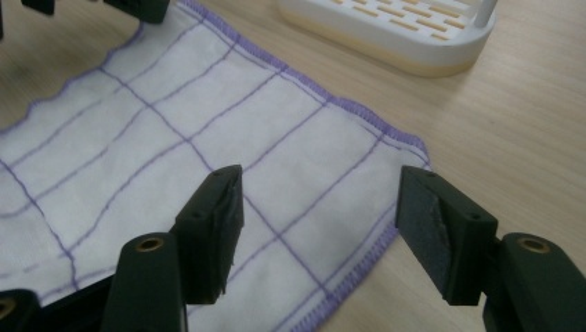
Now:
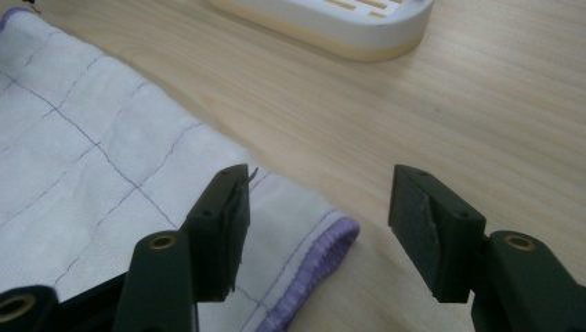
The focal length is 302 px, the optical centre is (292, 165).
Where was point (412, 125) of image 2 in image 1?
[469, 133]
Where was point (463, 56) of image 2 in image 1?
[515, 77]
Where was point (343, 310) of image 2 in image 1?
[411, 283]
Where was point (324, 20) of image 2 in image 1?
[393, 38]
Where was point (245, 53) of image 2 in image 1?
[316, 63]
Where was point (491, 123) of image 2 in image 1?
[541, 136]
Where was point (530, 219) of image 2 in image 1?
[578, 220]
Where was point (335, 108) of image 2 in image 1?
[399, 115]
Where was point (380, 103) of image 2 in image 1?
[440, 113]
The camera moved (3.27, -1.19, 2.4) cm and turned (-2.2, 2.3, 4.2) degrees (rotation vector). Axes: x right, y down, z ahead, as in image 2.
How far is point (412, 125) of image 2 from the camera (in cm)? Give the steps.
In image 1: (469, 133)
Lens distortion: small
With the camera's turn undone = (469, 133) rotated by (2.2, -2.3, -4.2) degrees = (451, 110)
Shift in x = 451 - 412 = 39 px
Pixels from centre = 451 - 292 = 159 px
Depth = (focal length * move right - pixels from centre * move ahead) / shift = (302 * 3.27 - 159 * 2.4) / 39 = (987.54 - 381.6) / 39 = 605.94 / 39 = 15.5 cm
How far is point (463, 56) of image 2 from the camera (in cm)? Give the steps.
In image 1: (515, 77)
Lens distortion: small
With the camera's turn undone = (515, 77) rotated by (2.2, -2.3, -4.2) degrees = (492, 51)
Shift in x = 492 - 463 = 29 px
Pixels from centre = 492 - 292 = 200 px
Depth = (focal length * move right - pixels from centre * move ahead) / shift = (302 * 3.27 - 200 * 2.4) / 29 = (987.54 - 480) / 29 = 507.54 / 29 = 17.5 cm
